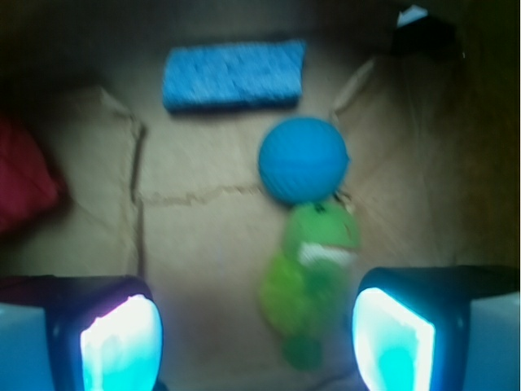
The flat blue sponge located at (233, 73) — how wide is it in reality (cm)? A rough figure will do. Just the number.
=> 3
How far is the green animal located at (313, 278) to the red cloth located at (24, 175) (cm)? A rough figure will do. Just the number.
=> 12
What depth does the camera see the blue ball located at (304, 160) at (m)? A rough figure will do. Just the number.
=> 0.11
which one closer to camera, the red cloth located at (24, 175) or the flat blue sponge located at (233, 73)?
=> red cloth
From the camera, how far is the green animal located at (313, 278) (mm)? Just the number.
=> 104
